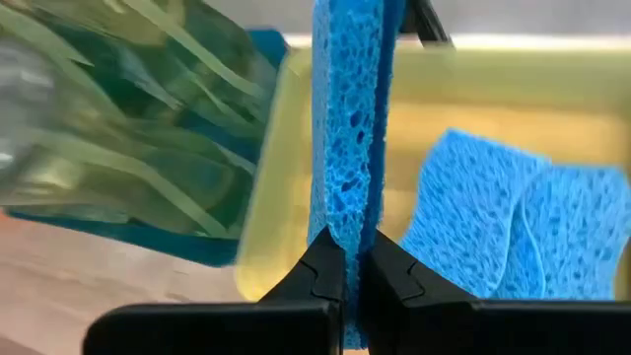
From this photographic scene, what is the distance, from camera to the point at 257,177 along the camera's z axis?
0.22m

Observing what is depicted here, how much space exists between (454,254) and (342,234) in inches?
5.74

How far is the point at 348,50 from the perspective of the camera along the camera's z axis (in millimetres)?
72

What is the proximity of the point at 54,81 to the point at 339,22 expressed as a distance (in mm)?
115

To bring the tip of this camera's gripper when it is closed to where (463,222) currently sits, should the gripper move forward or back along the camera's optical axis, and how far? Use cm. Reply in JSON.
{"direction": "forward", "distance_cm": 9.1}

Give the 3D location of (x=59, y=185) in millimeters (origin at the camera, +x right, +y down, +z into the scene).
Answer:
(-109, 3, 131)

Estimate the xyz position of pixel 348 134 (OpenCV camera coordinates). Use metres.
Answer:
(0.006, -0.010, 0.077)

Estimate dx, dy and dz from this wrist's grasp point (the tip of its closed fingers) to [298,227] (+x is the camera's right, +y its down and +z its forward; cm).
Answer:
(-3.1, 2.4, 16.6)

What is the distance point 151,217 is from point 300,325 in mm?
180

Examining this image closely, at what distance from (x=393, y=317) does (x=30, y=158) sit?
135 millimetres

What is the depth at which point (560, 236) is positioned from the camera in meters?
0.20

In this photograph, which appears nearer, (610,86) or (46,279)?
(610,86)

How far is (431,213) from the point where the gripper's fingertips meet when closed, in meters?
0.12

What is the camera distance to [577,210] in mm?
198

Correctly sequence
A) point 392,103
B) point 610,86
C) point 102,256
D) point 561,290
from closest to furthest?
point 561,290, point 610,86, point 392,103, point 102,256

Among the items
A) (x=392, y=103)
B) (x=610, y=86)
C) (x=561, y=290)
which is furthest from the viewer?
(x=392, y=103)

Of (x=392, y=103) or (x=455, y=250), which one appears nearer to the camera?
(x=455, y=250)

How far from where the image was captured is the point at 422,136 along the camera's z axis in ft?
0.86

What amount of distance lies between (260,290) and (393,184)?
13.0 cm

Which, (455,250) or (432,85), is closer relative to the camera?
(455,250)

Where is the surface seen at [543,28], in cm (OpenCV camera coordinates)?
(18.5, -12.5, 26.5)

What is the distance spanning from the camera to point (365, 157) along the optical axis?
0.256ft

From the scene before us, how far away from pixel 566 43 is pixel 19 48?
0.35m

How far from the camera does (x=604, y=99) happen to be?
0.22 meters

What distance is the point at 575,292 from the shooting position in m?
0.18

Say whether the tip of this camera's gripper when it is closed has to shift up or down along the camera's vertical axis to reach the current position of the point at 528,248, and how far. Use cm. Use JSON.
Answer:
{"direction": "down", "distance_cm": 2.5}

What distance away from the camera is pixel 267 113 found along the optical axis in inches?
10.16
